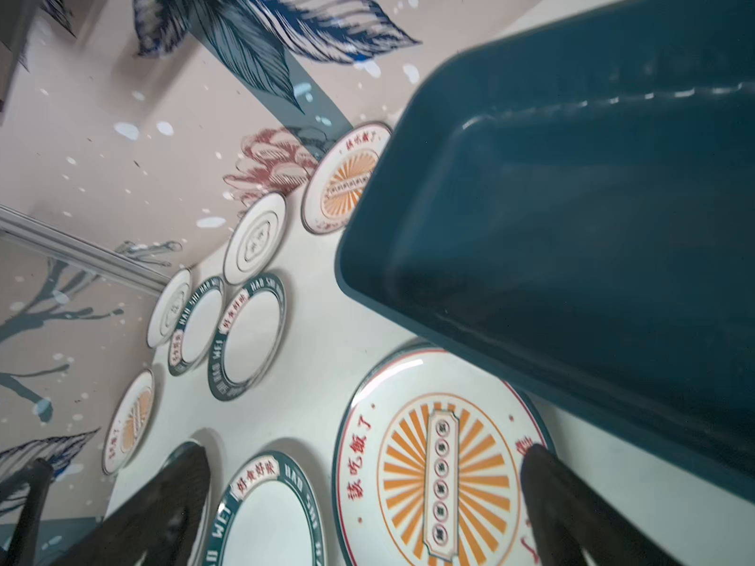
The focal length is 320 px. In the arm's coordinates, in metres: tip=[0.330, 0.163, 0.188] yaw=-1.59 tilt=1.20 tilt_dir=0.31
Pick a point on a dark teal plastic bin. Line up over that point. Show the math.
Dark teal plastic bin: at (582, 230)
Spot straight below the gripper: (532, 488)
Error right in the image ≈ 0.083 m
Error up in the image ≈ 0.149 m
Image right, in the arm's axes = (cos(yaw), sin(yaw)) = (cos(-1.59), sin(-1.59)) = (-0.019, -1.000)
Image up, in the arm's axes = (-sin(yaw), cos(yaw)) = (1.000, -0.019)
Move = error right * image right + error up * image up = 0.083 * (-0.019, -1.000) + 0.149 * (1.000, -0.019) = (0.147, -0.086) m
Target = tip + move = (0.330, 0.163) + (0.147, -0.086) = (0.477, 0.077) m
Distance to move = sqrt(0.147^2 + (-0.086)^2) = 0.170 m
Lined up before moving (within 0.02 m)? 0.170 >= 0.02, so no
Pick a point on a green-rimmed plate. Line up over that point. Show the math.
Green-rimmed plate: at (249, 331)
Spot straight below the gripper: (532, 488)
Error right in the image ≈ -0.348 m
Error up in the image ≈ 0.206 m
Image right, in the arm's axes = (cos(yaw), sin(yaw)) = (cos(-1.59), sin(-1.59)) = (-0.019, -1.000)
Image up, in the arm's axes = (-sin(yaw), cos(yaw)) = (1.000, -0.019)
Move = error right * image right + error up * image up = -0.348 * (-0.019, -1.000) + 0.206 * (1.000, -0.019) = (0.213, 0.344) m
Target = tip + move = (0.330, 0.163) + (0.213, 0.344) = (0.543, 0.507) m
Distance to move = sqrt(0.213^2 + 0.344^2) = 0.405 m
Lined up before moving (within 0.02 m)? 0.405 >= 0.02, so no
